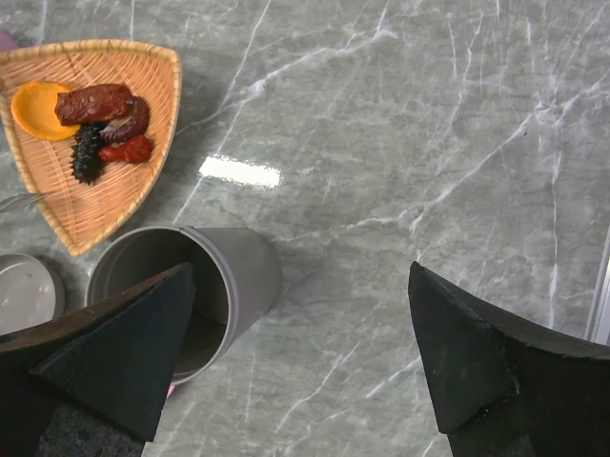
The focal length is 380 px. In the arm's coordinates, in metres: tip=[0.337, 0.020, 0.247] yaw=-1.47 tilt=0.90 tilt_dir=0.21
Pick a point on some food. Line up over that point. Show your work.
Food: pixel (32, 104)
Where the gripper would land: (338, 248)
Gap right in the picture ≈ -0.312 m
Gap up in the picture ≈ 0.146 m
Picture right, in the arm's axes = (cos(yaw), sin(yaw)) = (cos(-1.47), sin(-1.47)) = (0.101, -0.995)
Picture up, in the arm's axes = (-sin(yaw), cos(yaw)) = (0.995, 0.101)
Move = gap right × picture right + gap up × picture up = -0.312 × (0.101, -0.995) + 0.146 × (0.995, 0.101) = (0.114, 0.325) m
New position = tip + move = (0.337, 0.020) + (0.114, 0.325) = (0.451, 0.345) m
Distance to move = √(0.114² + 0.325²) = 0.344 m
Lined up to begin with (within 0.02 m)? 0.344 ≥ 0.02, so no
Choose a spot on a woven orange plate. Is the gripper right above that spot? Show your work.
Woven orange plate: pixel (83, 213)
Where the gripper would land: (338, 248)
Gap right in the picture ≈ -0.270 m
Gap up in the picture ≈ 0.034 m
Picture right, in the arm's axes = (cos(yaw), sin(yaw)) = (cos(-1.47), sin(-1.47)) = (0.101, -0.995)
Picture up, in the arm's axes = (-sin(yaw), cos(yaw)) = (0.995, 0.101)
Move = gap right × picture right + gap up × picture up = -0.270 × (0.101, -0.995) + 0.034 × (0.995, 0.101) = (0.007, 0.272) m
New position = tip + move = (0.337, 0.020) + (0.007, 0.272) = (0.344, 0.292) m
Distance to move = √(0.007² + 0.272²) = 0.272 m
Lined up (within 0.02 m)? 0.272 ≥ 0.02, so no
